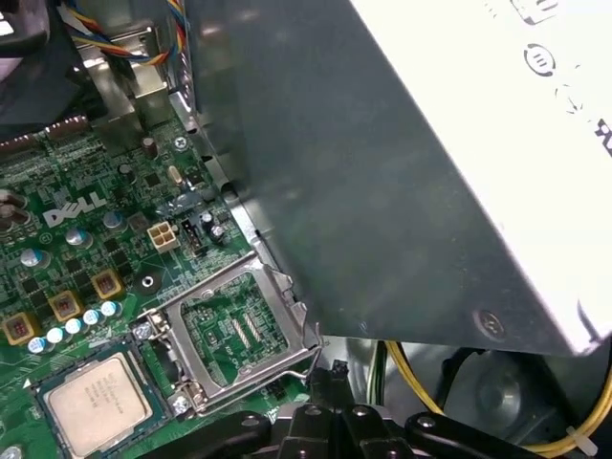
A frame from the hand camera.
1. Looking at this photo, what's the depth of the grey power supply box at pixel (430,172) in millimeters? Digits only.
61
2. What's the distance from my viewpoint to the spot at pixel (314,299) in millimeters? Digits only.
165
3. Find the distance between the spot at pixel (341,339) and the camera. Measure in millimeters. Digits only.
197
